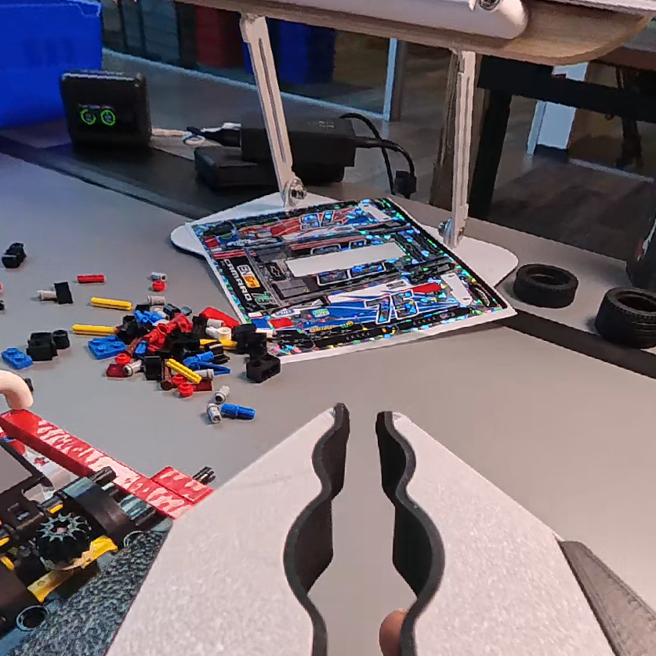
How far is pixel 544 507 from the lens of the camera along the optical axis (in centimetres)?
25.5

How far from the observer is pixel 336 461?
0.12 m

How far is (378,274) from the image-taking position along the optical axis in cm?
43.9

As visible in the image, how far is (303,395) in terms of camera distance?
0.33m

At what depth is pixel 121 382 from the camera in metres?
0.33

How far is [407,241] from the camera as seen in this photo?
48.1cm

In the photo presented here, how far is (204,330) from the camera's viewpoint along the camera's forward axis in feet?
1.21

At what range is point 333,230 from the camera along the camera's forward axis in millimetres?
499

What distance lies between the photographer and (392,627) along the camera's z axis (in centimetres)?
18.8
